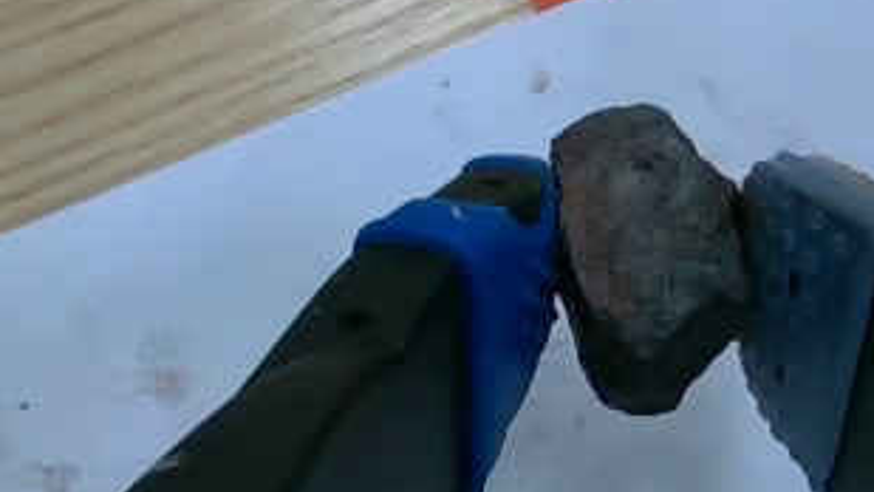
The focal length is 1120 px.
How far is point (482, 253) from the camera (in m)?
0.113
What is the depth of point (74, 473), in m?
0.135
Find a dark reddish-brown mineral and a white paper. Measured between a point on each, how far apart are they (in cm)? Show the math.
Dark reddish-brown mineral: at (646, 250), depth ≈ 12.9 cm
White paper: at (205, 357), depth ≈ 13.9 cm
Difference in the image plane ≈ 5.6 cm
Depth difference = 13.9 - 12.9 = 1.0 cm
Distance = sqrt(difference in the image plane^2 + depth difference^2) = sqrt(5.6^2 + 1.0^2) = 5.7 cm
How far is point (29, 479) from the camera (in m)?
0.134
